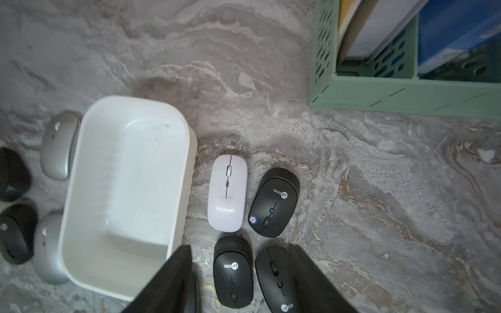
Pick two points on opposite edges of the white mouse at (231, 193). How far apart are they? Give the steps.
True size ~ 5.6 cm
Opposite edges: (208, 191), (245, 195)
Size in pixels = sqrt((245 - 208)**2 + (195 - 191)**2) = 37 px
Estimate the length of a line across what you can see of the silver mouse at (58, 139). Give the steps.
True size ~ 11.9 cm
Opposite edges: (51, 178), (65, 111)
Size in pixels = sqrt((65 - 51)**2 + (178 - 111)**2) = 68 px
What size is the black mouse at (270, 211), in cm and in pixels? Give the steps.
True size ~ 9.9 cm
Opposite edges: (262, 235), (287, 169)
Size in pixels = sqrt((287 - 262)**2 + (235 - 169)**2) = 71 px
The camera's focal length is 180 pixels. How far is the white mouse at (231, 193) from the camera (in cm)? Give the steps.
Distance = focal length * true size / size in pixels = 180 * 5.6 / 37 = 27.2 cm
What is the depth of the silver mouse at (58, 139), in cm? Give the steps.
Distance = focal length * true size / size in pixels = 180 * 11.9 / 68 = 31.5 cm
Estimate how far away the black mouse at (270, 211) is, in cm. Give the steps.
Distance = focal length * true size / size in pixels = 180 * 9.9 / 71 = 25.1 cm
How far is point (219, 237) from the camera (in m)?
0.28
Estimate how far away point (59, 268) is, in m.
0.29
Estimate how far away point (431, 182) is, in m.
0.26
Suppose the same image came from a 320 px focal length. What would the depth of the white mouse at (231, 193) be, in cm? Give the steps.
Distance = focal length * true size / size in pixels = 320 * 5.6 / 37 = 48.4 cm
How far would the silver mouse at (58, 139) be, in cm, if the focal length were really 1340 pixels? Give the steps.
Distance = focal length * true size / size in pixels = 1340 * 11.9 / 68 = 234.5 cm
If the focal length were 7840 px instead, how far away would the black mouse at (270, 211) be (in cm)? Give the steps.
Distance = focal length * true size / size in pixels = 7840 * 9.9 / 71 = 1093.2 cm
